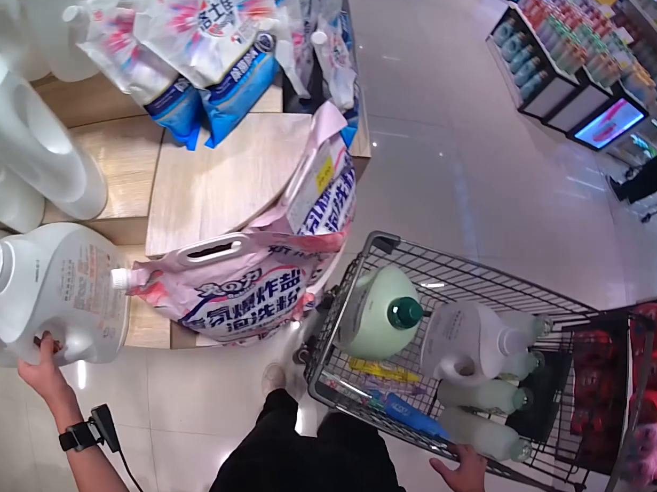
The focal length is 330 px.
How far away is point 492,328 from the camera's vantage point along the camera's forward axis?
68.0 cm

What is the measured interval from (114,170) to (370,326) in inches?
21.47

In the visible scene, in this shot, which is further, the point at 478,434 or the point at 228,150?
the point at 478,434

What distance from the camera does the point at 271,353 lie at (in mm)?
1292

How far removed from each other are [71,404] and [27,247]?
0.712 ft

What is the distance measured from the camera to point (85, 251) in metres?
0.389

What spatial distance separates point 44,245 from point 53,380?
0.175 m

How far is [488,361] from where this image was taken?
25.63 inches

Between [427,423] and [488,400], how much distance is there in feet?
0.556

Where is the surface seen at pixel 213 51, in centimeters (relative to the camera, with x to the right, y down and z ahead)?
(-15.8, -28.2, 38.7)

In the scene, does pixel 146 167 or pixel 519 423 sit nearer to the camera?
pixel 146 167

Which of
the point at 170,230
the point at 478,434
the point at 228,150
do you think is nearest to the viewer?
the point at 170,230

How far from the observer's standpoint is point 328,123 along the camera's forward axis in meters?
0.521

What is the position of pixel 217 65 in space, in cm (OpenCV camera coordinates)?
(-15.1, -25.8, 39.4)

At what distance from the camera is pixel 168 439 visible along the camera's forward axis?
1136mm

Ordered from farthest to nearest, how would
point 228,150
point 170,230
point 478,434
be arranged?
point 478,434, point 228,150, point 170,230

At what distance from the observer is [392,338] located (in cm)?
61.6

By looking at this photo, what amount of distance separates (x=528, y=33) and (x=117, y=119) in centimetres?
283.2

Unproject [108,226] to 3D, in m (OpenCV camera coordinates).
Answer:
(-0.400, -0.044, 0.501)

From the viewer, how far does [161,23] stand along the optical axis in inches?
12.03

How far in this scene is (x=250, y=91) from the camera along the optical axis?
0.472m

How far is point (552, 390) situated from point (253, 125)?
96.8cm

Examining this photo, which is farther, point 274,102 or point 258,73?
point 274,102
